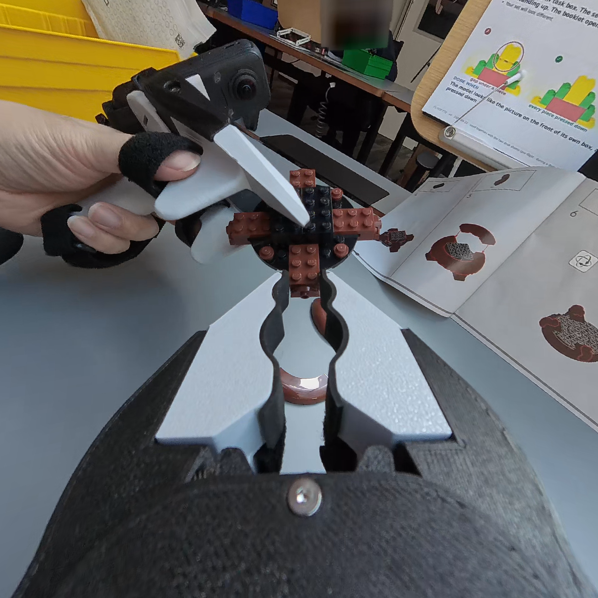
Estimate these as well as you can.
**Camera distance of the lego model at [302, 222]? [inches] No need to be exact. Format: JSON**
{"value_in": 5}

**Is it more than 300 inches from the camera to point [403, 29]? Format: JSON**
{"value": false}

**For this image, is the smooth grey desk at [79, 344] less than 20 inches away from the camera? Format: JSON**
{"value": true}

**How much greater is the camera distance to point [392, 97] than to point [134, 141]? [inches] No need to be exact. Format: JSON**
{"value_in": 50}

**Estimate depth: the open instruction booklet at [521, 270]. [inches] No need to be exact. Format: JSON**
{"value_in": 11}

